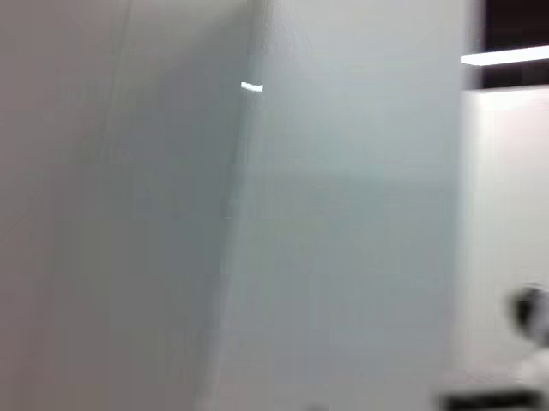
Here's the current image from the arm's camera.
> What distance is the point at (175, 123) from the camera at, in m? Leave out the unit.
0.754
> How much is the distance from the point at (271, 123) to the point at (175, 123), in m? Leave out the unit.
0.263
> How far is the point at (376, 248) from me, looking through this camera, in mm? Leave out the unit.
861
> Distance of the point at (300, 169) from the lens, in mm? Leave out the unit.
933
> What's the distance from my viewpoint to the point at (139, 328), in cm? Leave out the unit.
68.6
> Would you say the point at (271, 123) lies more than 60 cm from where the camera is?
Yes
